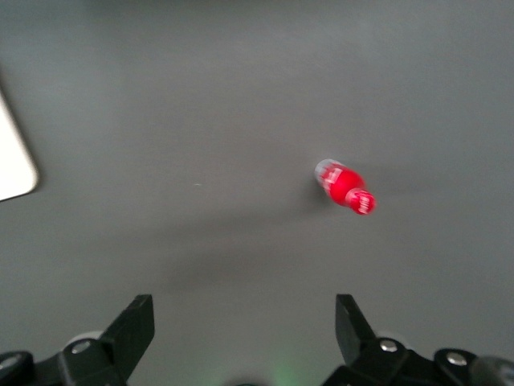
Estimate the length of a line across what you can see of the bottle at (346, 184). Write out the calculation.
Physical size ≈ 5.0 cm
Edges: (336, 203), (354, 171)
Size in the image = √((354 − 336)² + (203 − 171)²) = 37 px
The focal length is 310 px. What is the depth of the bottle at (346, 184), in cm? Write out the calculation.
Distance from the camera = focal length × physical size / size in the image = 310 × 5.0 / 37 = 41.9 cm
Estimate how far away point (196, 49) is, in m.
0.491
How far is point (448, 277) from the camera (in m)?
0.591
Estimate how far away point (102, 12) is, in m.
0.477
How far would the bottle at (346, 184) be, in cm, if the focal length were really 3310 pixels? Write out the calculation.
Distance from the camera = focal length × physical size / size in the image = 3310 × 5.0 / 37 = 447.3 cm
